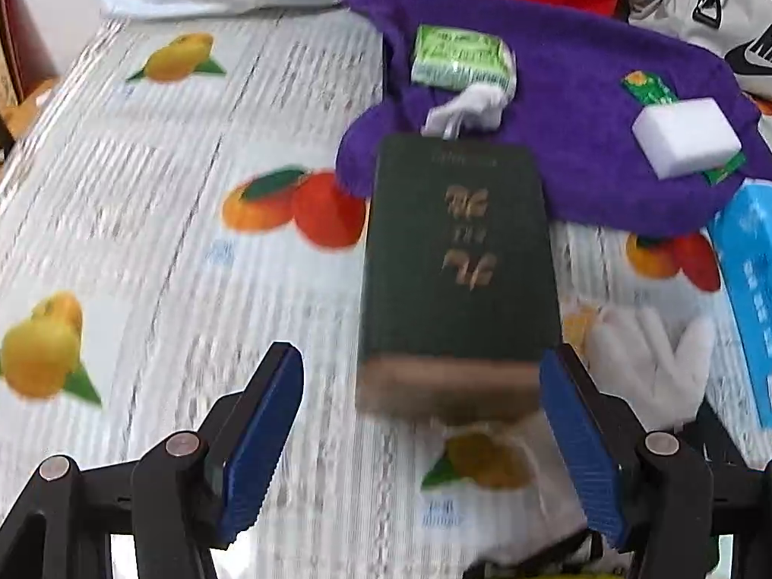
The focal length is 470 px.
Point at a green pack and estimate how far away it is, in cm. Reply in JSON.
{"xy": [463, 58], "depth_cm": 30.4}
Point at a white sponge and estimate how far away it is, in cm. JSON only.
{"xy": [687, 134], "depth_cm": 29.8}
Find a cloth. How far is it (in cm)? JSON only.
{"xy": [141, 252], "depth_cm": 22.5}
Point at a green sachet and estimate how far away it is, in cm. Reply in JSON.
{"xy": [649, 89], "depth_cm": 36.4}
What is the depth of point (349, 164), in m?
0.251
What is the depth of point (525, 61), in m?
0.366
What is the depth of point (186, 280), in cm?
22.2
